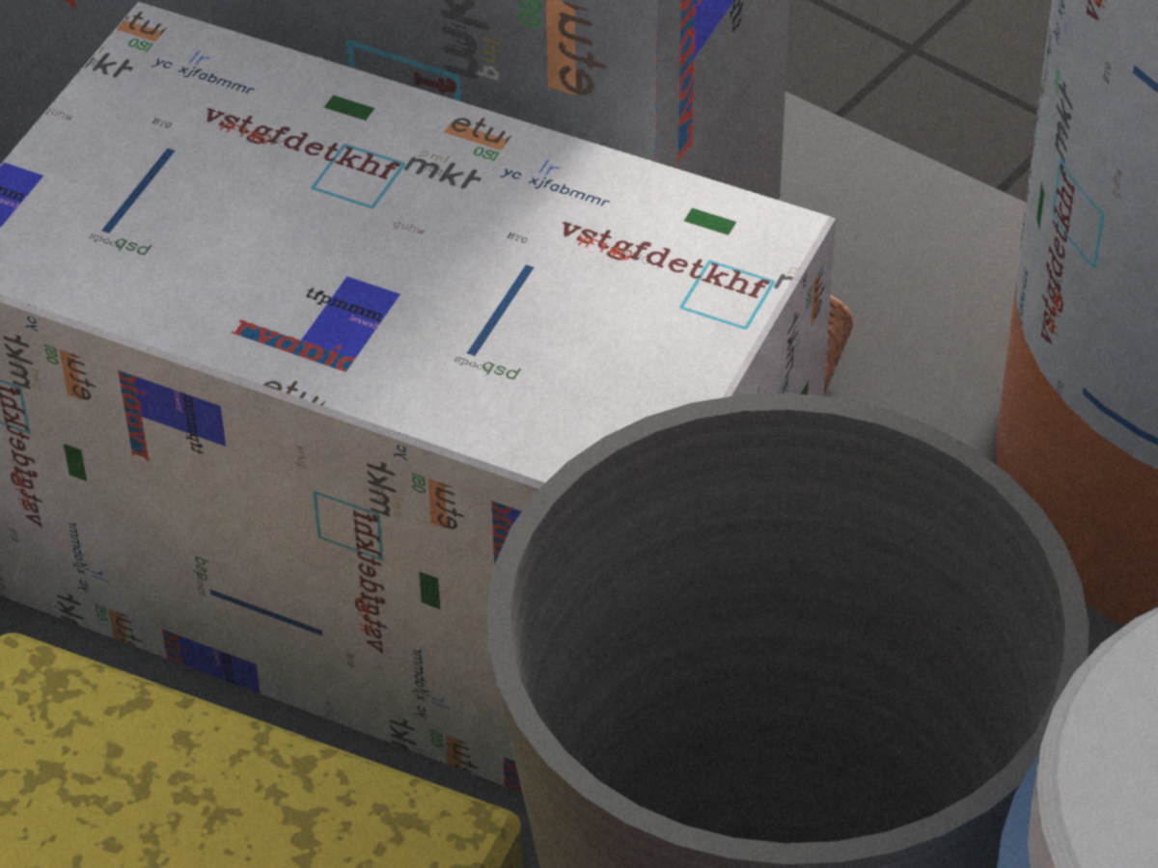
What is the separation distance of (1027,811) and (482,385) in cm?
12.7

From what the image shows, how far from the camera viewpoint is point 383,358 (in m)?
0.470

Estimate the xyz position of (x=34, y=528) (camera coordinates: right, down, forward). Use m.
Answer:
(-0.088, 0.015, 0.520)

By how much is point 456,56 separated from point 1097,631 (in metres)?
0.142

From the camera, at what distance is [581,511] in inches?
16.82

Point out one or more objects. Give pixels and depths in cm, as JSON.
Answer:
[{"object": "box", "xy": [344, 361], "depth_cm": 47.0}]

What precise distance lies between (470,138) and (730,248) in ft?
0.153

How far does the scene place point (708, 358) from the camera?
0.470 m

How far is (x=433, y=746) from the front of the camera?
514mm

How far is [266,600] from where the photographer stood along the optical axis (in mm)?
505

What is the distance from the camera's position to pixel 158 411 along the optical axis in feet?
1.581

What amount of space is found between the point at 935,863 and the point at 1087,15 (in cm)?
13.8

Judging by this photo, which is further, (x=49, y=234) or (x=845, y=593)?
(x=49, y=234)

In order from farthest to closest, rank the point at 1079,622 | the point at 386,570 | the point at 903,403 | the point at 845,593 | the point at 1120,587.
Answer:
the point at 903,403, the point at 1120,587, the point at 386,570, the point at 845,593, the point at 1079,622

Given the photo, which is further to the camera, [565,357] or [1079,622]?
[565,357]

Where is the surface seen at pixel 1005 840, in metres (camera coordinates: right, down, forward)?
(0.049, 0.047, 0.370)

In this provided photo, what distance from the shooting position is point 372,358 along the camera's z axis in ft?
1.543

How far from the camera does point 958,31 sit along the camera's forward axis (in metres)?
0.637
